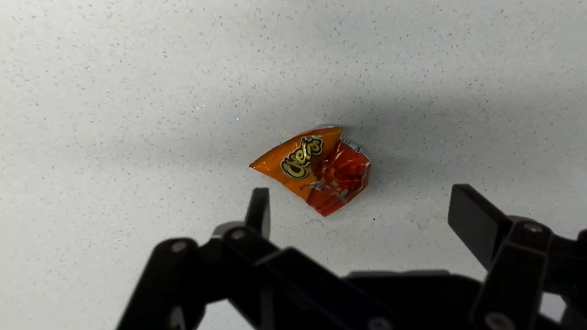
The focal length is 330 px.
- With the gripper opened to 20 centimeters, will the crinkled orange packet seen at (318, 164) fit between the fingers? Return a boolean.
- true
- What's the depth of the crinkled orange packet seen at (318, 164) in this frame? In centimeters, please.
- 38.0 centimeters
